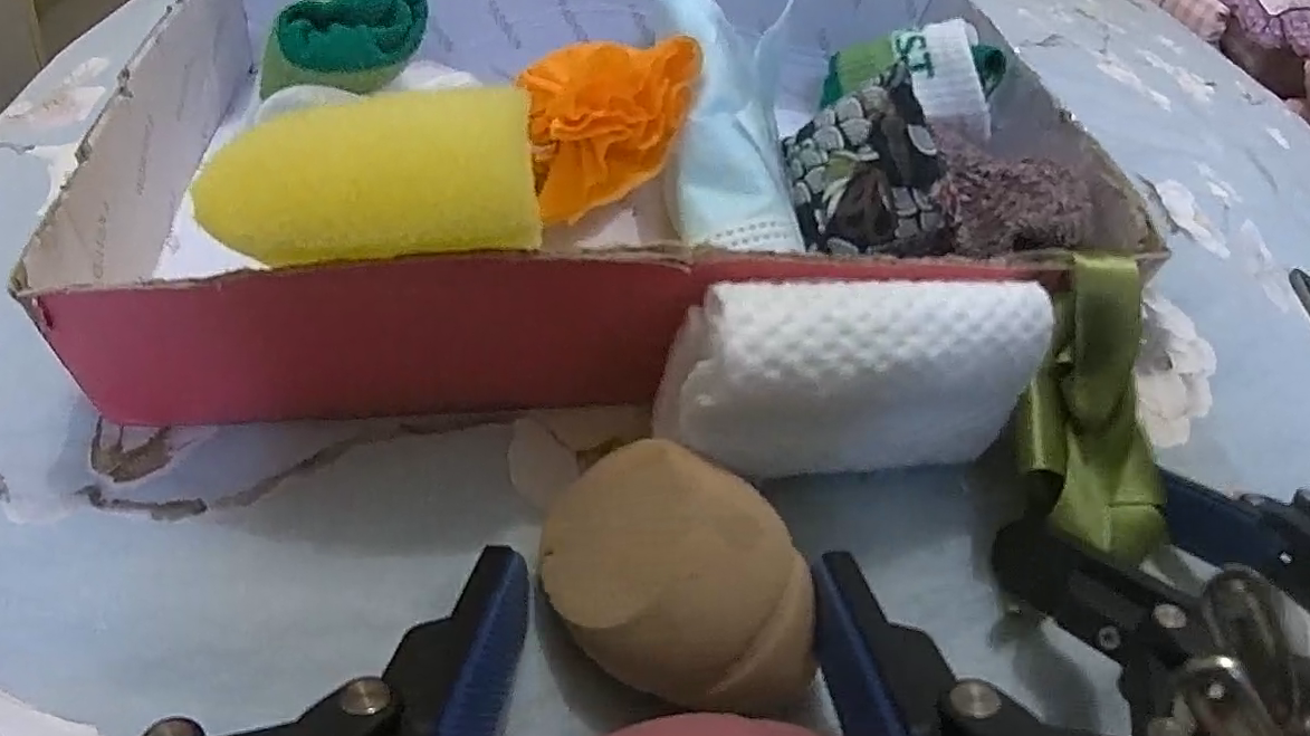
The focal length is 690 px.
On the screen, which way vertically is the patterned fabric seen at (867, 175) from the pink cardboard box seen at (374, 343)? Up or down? Up.
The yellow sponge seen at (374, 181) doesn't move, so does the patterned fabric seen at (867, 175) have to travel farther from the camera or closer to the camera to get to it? Closer.
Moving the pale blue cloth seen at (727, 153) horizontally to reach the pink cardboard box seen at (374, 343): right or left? Left.
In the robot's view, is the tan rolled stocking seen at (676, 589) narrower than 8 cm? Yes.
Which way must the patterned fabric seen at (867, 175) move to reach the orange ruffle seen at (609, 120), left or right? Left.
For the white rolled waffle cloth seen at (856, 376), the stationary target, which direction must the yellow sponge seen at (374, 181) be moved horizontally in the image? Right.
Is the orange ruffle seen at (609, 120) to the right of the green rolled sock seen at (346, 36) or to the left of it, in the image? Right.
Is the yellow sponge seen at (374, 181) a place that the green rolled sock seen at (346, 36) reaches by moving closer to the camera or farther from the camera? Closer.
